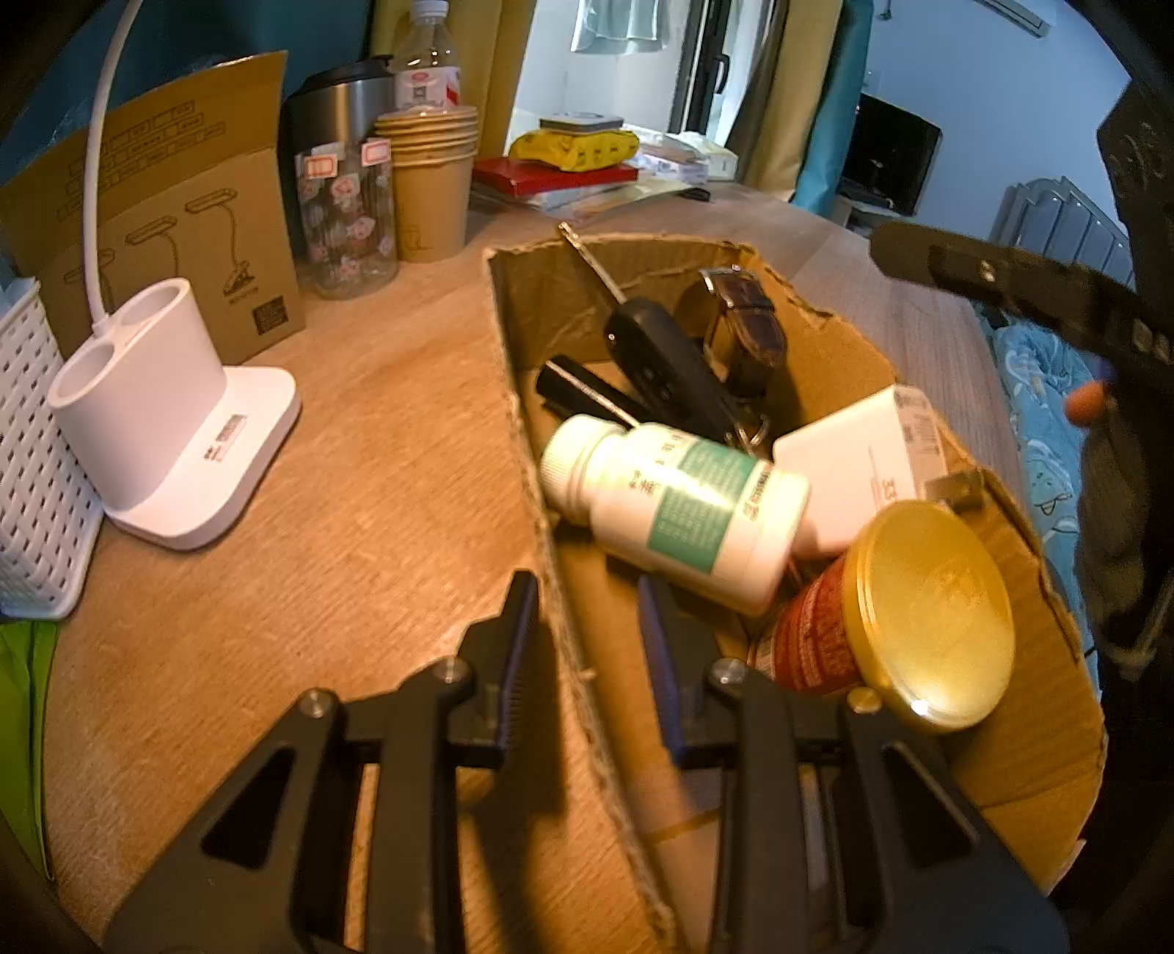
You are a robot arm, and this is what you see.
- how wide would u say the white pill bottle at (x=679, y=505) is
- ~4 cm
- Which of these is closer to the viewer: the cardboard box at (x=833, y=365) or the gold lid at (x=927, y=604)?
- The gold lid
